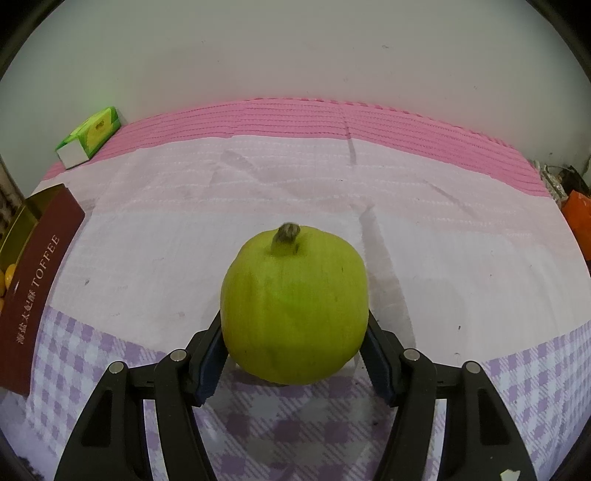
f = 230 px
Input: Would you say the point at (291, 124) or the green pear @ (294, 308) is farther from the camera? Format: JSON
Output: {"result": "point at (291, 124)"}
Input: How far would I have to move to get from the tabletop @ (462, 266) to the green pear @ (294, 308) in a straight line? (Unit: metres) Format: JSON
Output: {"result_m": 0.148}
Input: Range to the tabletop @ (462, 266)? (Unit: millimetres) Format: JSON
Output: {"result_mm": 141}
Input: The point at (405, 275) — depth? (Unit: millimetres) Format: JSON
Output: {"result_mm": 132}
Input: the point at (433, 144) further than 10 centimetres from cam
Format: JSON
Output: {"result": true}
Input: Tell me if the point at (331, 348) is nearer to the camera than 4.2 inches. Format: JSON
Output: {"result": true}
